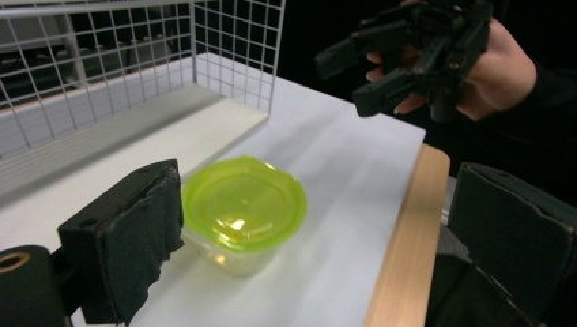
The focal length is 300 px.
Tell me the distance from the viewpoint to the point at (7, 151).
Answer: It's 319 millimeters away.
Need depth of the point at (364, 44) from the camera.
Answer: I'd say 269 millimeters.
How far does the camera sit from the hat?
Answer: I can't tell, because I don't see any hat.
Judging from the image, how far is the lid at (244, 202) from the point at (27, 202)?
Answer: approx 198 millimeters
